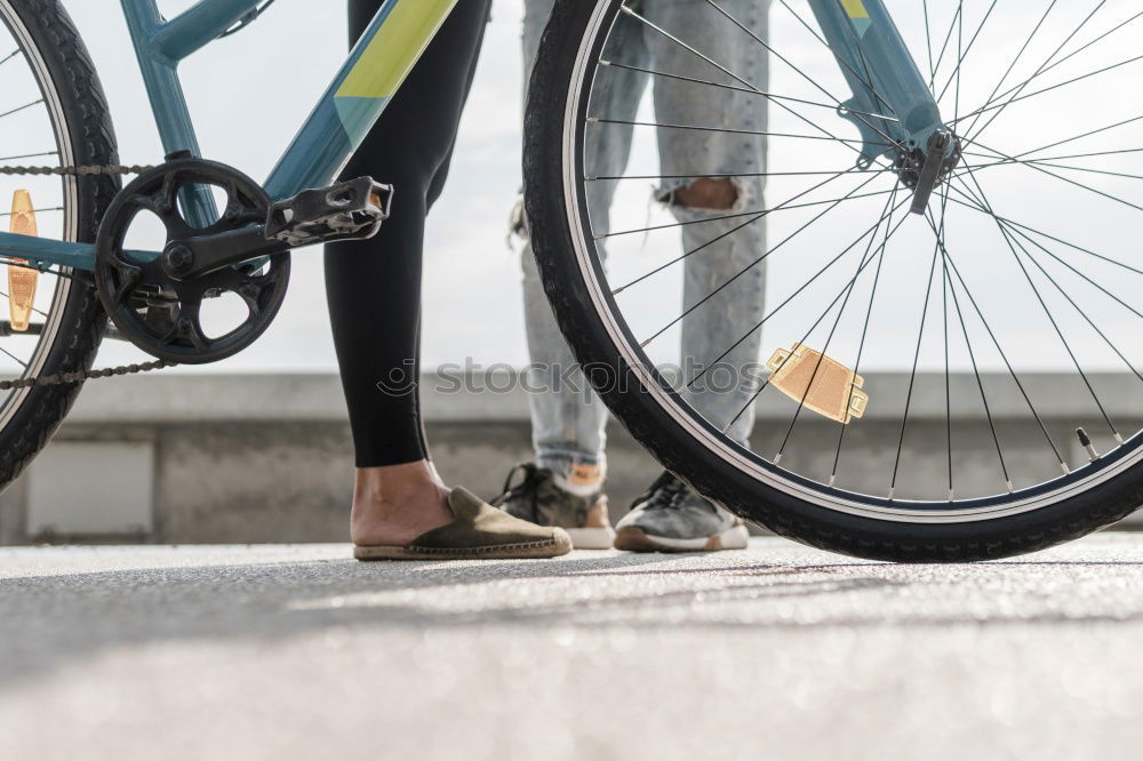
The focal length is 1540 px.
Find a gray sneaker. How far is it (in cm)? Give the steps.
Position in the image: (678, 522)
Edges: (623, 518), (745, 528)
Size in pixels = sqrt((745 - 623)^2 + (528 - 518)^2) = 122 px
True size: about 13.8 cm
Distance from the camera = focal length * true size / size in pixels = 1540 * 13.8 / 122 = 174.2 cm
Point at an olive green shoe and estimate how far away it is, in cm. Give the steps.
Position in the image: (477, 536)
Edges: (353, 550), (566, 534)
Size in pixels = sqrt((566 - 353)^2 + (550 - 534)^2) = 214 px
True size: about 21.7 cm
Distance from the camera = focal length * true size / size in pixels = 1540 * 21.7 / 214 = 156.2 cm
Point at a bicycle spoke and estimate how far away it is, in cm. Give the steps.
Position in the image: (734, 130)
Edges: (590, 117), (892, 144)
Size in pixels = sqrt((892 - 590)^2 + (144 - 117)^2) = 303 px
True size: about 30.4 cm
Distance from the camera = focal length * true size / size in pixels = 1540 * 30.4 / 303 = 154.5 cm
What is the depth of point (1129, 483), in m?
1.416
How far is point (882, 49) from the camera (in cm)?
147.3
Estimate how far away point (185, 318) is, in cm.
146.4
